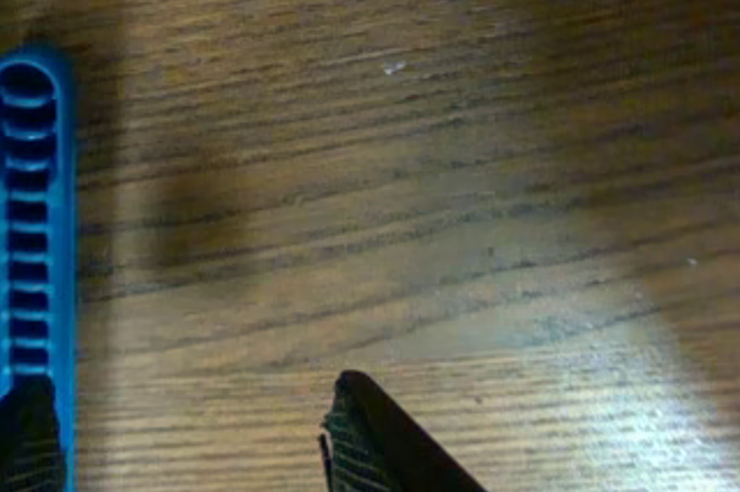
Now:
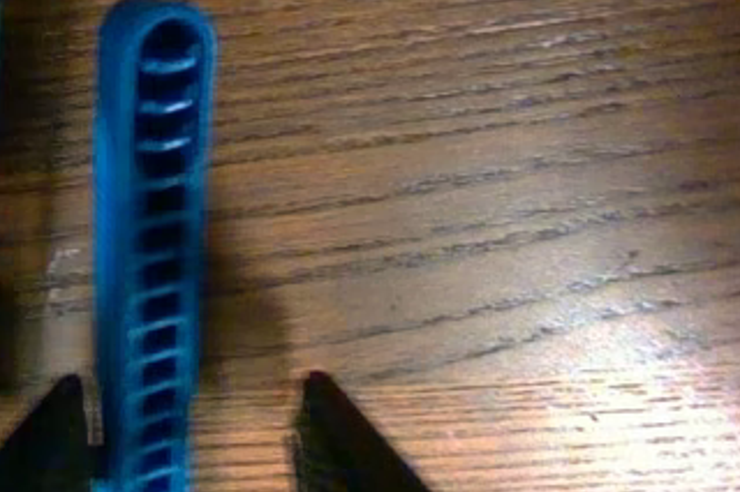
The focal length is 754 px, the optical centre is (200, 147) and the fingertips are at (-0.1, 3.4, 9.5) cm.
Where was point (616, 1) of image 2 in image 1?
[443, 32]
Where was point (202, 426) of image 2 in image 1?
[129, 412]
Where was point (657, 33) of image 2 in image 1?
[484, 58]
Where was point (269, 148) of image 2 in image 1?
[164, 168]
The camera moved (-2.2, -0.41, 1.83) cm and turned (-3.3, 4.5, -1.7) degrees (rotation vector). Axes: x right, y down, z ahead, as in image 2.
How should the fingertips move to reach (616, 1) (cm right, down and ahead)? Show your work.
Same point in image 1: (443, 32)
Lens distortion: small
With the camera's turn undone = (443, 32) rotated by (3.3, -4.5, 1.7) degrees = (385, -4)
Parallax in x = 385 - 616 = -231 px
Pixels from centre = 385 - 200 = 185 px
Depth = (focal length * move right - pixels from centre * move ahead) / parallax = (754 * (-2.2) - 185 * 1.83) / (-231) = (-1658.8 - 338.55) / (-231) = -1997.35 / (-231) = 8.6 cm
Right of the camera = (x - centre x) * depth / focal length = (616 - 200) * 8.6 / 754 = 4.7 cm
Down from the camera = (y - centre y) * depth / focal length = (1 - 147) * 8.6 / 754 = -1.7 cm
From the fingertips = (right, down, depth) - fingertips = (4.7, -1.7, 8.6) - (-0.1, 3.4, 9.5) = (4.8, -5.1, -0.9) cm
Would the fingertips close on that exact spot? no
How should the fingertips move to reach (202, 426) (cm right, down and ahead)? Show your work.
Same point in image 1: (129, 412)
Lens distortion: small
With the camera's turn undone = (129, 412) rotated by (3.3, -4.5, 1.7) degrees = (63, 364)
Parallax in x = 63 - 202 = -139 px
Pixels from centre = 63 - 200 = -137 px
Depth = (focal length * move right - pixels from centre * move ahead) / parallax = (754 * (-2.2) - (-137) * 1.83) / (-139) = (-1658.8 - (-250.71)) / (-139) = -1408.09 / (-139) = 10.1 cm
Right of the camera = (x - centre x) * depth / focal length = (202 - 200) * 10.1 / 754 = 0.0 cm
Down from the camera = (y - centre y) * depth / focal length = (426 - 147) * 10.1 / 754 = 3.7 cm
From the fingertips = (right, down, depth) - fingertips = (0.0, 3.7, 10.1) - (-0.1, 3.4, 9.5) = (0.1, 0.3, 0.6) cm
Would the fingertips close on that exact spot? yes
